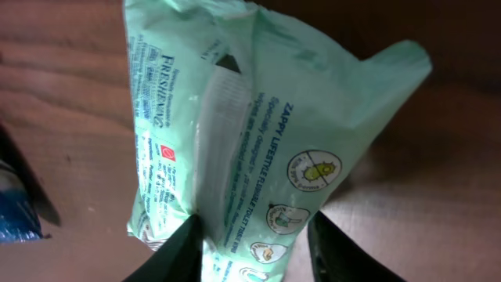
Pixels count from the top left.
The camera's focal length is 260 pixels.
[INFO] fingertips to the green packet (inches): 2.1
